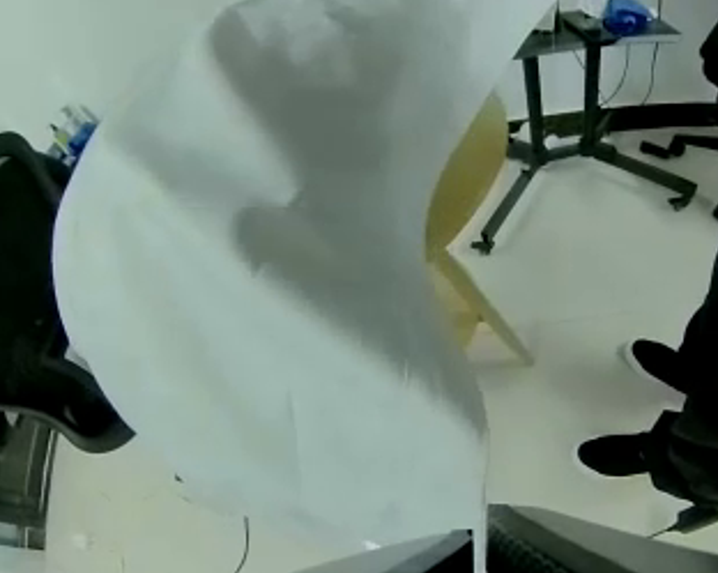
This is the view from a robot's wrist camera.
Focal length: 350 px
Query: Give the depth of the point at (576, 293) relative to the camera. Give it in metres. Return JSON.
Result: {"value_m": 0.897}
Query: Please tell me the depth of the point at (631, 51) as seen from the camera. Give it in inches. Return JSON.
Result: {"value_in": 37.0}
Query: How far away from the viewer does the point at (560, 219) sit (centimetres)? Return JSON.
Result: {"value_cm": 105.3}
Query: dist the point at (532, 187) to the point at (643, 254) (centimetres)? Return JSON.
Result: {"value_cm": 48.1}
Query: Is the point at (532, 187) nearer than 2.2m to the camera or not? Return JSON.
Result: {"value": true}
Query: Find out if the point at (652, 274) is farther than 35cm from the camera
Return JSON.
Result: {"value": true}
